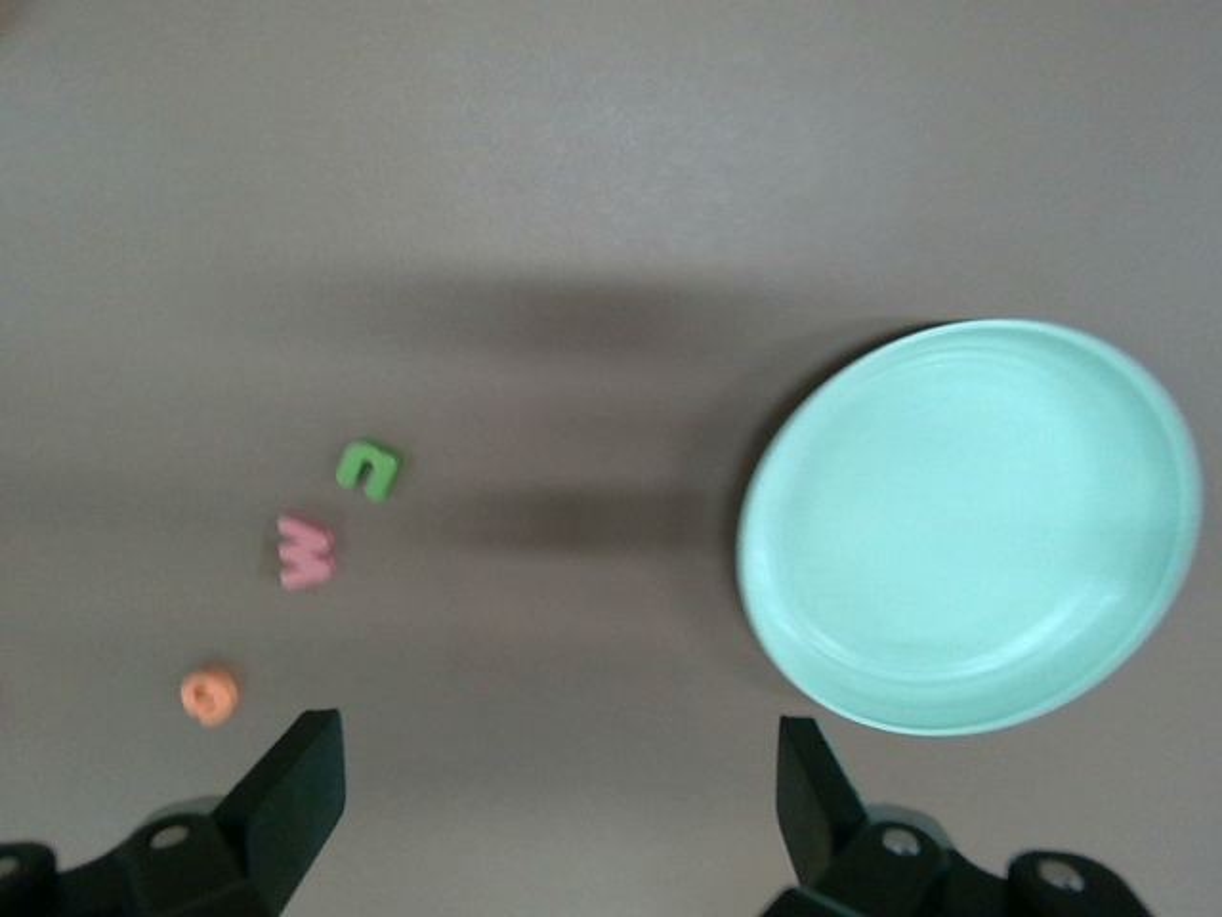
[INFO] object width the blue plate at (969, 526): 198 mm.
